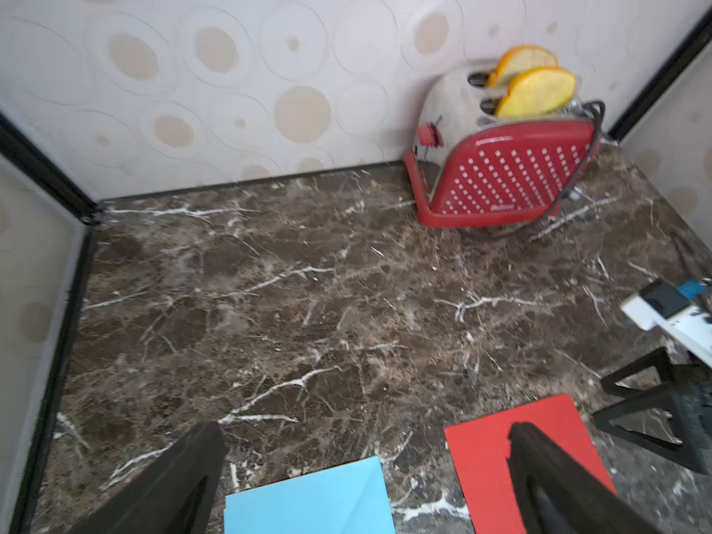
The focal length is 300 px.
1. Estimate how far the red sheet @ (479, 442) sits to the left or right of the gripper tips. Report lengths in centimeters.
right: 15.1
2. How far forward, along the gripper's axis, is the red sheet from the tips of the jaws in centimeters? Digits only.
19.0
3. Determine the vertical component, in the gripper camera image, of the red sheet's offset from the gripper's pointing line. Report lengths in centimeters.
down: 28.1
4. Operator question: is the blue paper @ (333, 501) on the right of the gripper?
no
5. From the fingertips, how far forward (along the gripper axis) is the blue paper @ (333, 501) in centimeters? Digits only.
13.8
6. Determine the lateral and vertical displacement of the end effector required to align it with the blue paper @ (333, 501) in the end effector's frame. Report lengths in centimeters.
left: 3.7; down: 30.9
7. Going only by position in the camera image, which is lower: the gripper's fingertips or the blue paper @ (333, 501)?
the blue paper @ (333, 501)
